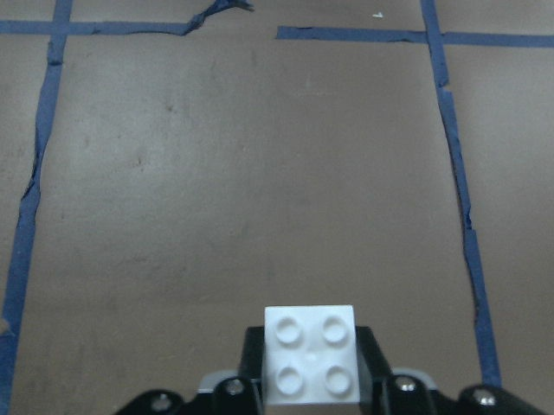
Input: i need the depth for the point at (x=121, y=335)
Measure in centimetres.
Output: The point at (x=121, y=335) sits about 19.7 centimetres away.
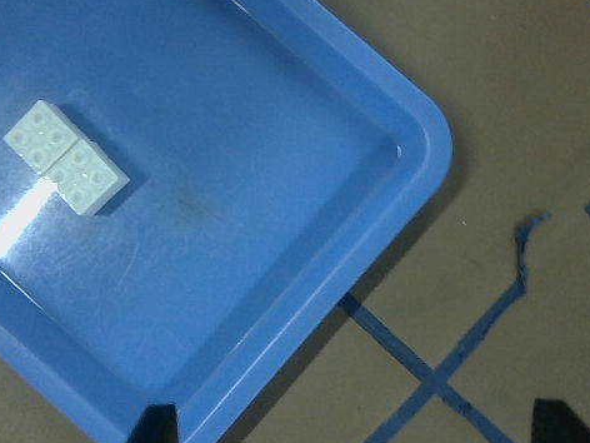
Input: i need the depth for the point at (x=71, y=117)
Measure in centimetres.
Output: The point at (x=71, y=117) sits about 37.2 centimetres away.
